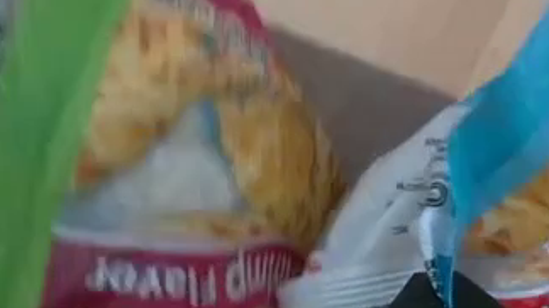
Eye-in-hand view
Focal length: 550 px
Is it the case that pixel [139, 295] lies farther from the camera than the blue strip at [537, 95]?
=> No.
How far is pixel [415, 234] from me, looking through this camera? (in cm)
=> 10.3 centimetres.
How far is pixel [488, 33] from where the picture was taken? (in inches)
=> 11.1 inches.
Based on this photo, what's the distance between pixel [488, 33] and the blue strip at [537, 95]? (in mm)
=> 187 millimetres.
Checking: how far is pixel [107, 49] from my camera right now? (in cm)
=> 9.9 centimetres.
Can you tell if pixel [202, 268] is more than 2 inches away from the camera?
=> Yes.
